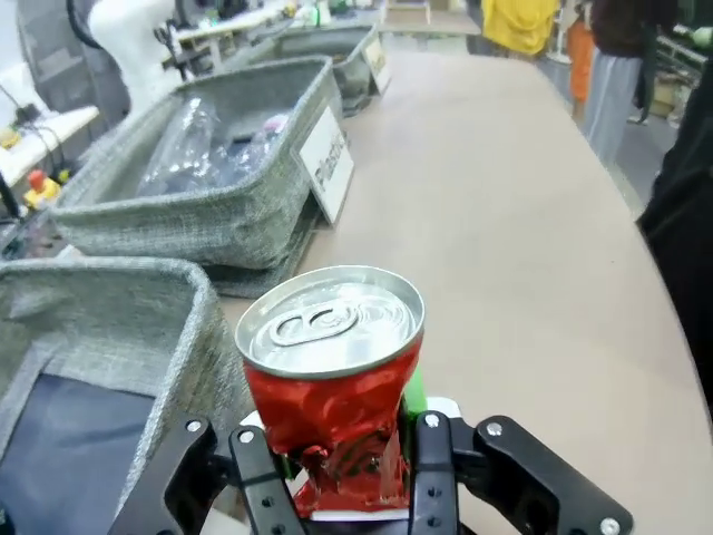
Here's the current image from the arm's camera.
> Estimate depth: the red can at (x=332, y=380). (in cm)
Somewhere near 9 cm.
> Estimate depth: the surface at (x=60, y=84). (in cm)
Somewhere near 275 cm.
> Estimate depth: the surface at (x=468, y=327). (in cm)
Somewhere near 27 cm.
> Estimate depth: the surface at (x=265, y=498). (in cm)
Somewhere near 8 cm.
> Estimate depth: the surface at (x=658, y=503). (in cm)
Somewhere near 16 cm.
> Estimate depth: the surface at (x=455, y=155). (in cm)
Somewhere near 44 cm.
